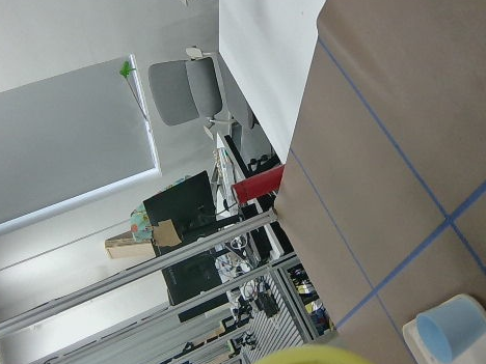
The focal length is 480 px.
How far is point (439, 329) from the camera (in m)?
0.68
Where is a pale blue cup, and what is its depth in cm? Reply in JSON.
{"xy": [449, 329], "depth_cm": 68.0}
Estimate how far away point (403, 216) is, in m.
0.84
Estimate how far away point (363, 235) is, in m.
1.02
